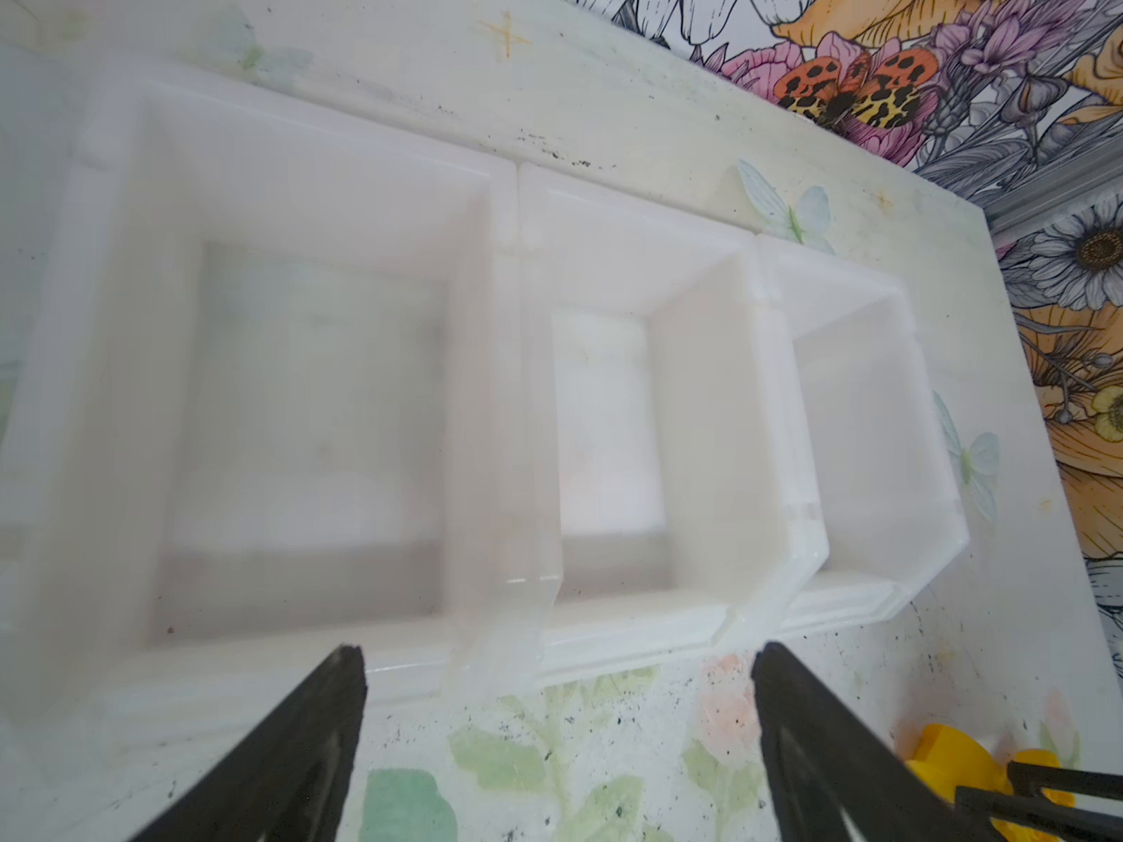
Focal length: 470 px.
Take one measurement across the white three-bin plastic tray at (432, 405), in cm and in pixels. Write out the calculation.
Physical size ~ 36.2 cm
Edge pixels: (23, 375), (909, 598)
Size in the image = sqrt((909 - 23)**2 + (598 - 375)**2) = 914 px
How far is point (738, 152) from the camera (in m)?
0.373
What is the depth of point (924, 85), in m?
0.434
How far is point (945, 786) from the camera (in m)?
0.272
